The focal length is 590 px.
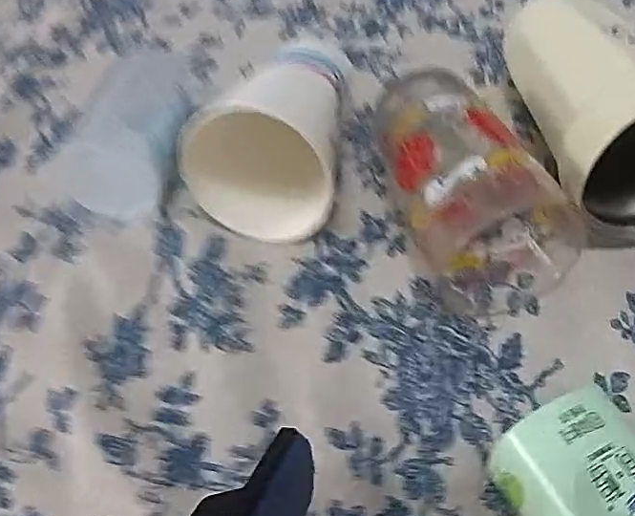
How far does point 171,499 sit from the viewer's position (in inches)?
8.23

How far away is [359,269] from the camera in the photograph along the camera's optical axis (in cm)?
26.8

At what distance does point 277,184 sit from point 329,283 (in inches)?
1.99

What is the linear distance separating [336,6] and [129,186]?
0.223m

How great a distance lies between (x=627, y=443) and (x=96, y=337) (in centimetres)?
22.1

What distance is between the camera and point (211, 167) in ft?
0.872

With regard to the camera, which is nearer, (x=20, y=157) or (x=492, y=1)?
(x=20, y=157)

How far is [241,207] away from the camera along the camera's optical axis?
0.278 m

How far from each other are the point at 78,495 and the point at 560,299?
8.93 inches

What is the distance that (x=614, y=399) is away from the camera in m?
0.217

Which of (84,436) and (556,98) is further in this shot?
(556,98)

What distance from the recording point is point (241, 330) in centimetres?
25.2

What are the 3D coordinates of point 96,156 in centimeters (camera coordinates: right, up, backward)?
(-11.0, 4.9, -27.2)

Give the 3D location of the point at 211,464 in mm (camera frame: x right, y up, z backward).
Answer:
(-44, -78, -217)

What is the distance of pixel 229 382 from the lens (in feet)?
0.779

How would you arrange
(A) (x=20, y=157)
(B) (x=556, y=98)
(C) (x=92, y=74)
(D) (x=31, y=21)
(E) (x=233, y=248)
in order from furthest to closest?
(D) (x=31, y=21)
(C) (x=92, y=74)
(A) (x=20, y=157)
(E) (x=233, y=248)
(B) (x=556, y=98)

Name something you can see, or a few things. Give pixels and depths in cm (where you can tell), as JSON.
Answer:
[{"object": "pale green plastic cup", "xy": [579, 484], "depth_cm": 15.2}, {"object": "faint clear plastic cup", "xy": [130, 132]}, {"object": "white paper cup", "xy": [263, 156], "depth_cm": 26.0}, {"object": "blue-flowered tablecloth", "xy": [6, 361], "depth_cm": 25.2}]

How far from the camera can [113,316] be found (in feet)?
0.860
